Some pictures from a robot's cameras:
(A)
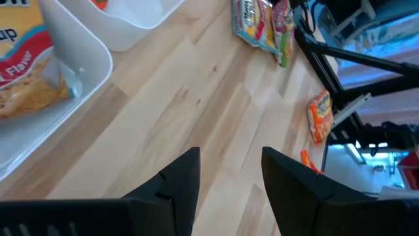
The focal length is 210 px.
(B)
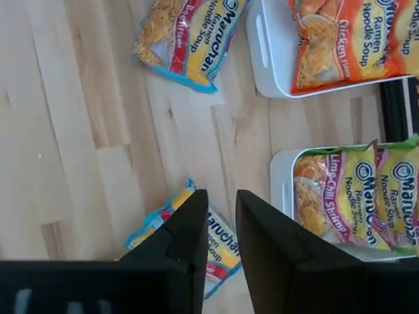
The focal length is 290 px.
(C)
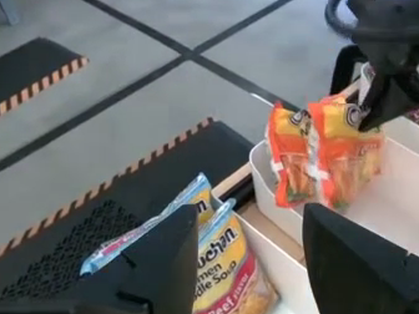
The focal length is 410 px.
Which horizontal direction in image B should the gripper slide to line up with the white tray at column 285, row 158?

right

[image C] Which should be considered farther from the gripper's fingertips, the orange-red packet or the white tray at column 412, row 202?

the white tray

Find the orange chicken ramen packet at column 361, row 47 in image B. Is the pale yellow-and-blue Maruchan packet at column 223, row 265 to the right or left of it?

left

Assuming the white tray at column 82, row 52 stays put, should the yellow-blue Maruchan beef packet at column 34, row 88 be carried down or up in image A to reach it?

up

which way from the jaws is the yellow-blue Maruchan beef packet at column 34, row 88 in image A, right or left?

left

